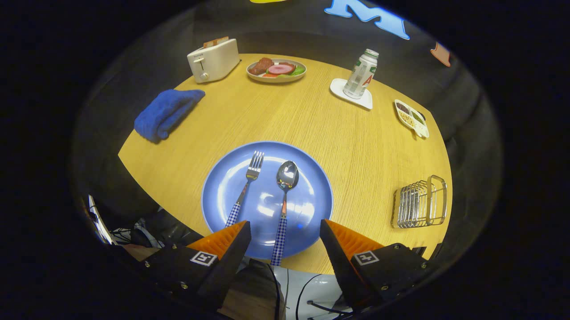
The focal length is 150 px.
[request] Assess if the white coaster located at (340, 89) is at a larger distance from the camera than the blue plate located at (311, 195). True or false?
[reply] True.
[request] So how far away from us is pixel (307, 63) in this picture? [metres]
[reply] Looks like 0.492 metres.
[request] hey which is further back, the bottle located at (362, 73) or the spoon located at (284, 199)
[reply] Probably the bottle.
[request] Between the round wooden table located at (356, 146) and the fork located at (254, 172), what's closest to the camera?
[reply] The fork is closest.
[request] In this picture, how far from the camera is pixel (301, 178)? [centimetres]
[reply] Maybe 24.4 centimetres.
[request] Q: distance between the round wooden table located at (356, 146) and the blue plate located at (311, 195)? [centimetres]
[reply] About 16.2 centimetres apart.
